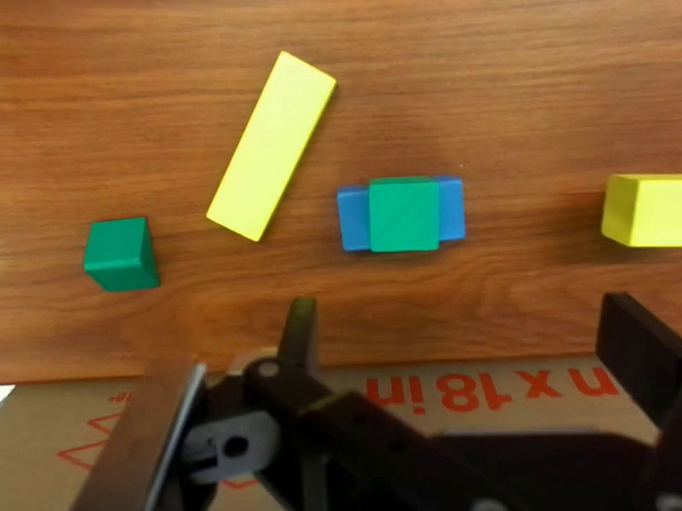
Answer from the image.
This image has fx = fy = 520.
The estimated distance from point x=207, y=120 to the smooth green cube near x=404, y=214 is 120 mm.
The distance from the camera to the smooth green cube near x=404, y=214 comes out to 223 mm.
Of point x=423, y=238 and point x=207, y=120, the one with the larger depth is point x=207, y=120.
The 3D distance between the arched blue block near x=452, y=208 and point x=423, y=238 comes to 30 mm.
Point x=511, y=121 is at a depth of 266 mm.
